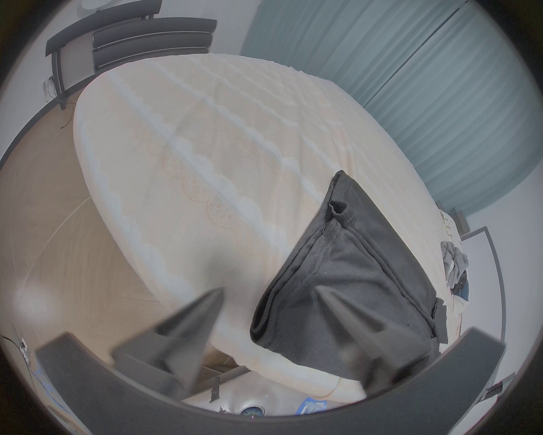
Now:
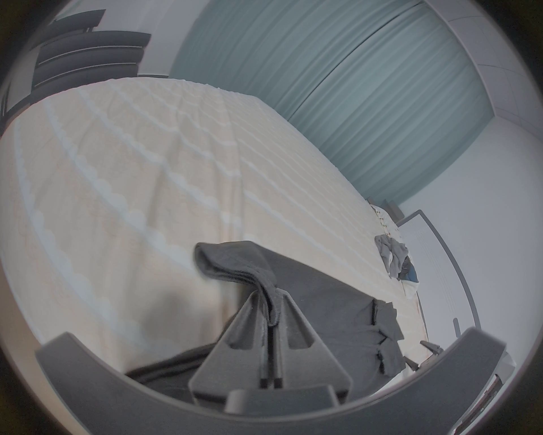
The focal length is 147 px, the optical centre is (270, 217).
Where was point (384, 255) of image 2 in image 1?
[447, 261]
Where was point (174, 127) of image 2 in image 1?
[290, 100]
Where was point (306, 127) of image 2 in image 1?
[381, 116]
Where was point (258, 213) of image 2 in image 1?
[365, 186]
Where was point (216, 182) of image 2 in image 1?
[336, 152]
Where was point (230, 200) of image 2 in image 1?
[348, 169]
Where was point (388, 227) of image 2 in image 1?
[452, 238]
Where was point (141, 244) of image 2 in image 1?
[298, 185]
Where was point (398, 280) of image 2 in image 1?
[451, 293]
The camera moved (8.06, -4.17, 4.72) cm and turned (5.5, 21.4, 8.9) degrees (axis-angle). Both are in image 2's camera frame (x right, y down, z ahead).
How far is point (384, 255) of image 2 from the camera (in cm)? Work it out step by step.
Same point in image 1: (447, 261)
Lens distortion: too large to triangulate
Depth by eye ≈ 56.4 cm
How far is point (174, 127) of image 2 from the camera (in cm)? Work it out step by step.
Same point in image 1: (290, 100)
Lens distortion: too large to triangulate
Depth by eye ≈ 20.3 cm
